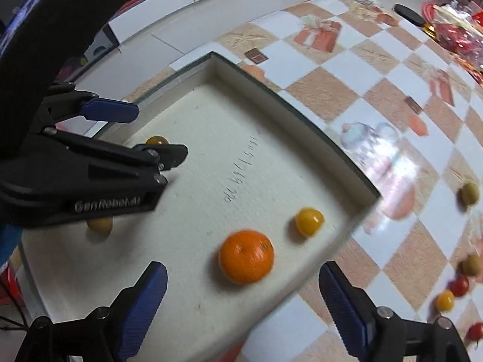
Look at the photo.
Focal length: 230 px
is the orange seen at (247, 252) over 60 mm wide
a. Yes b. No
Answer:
b
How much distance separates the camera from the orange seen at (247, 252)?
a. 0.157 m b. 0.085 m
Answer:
a
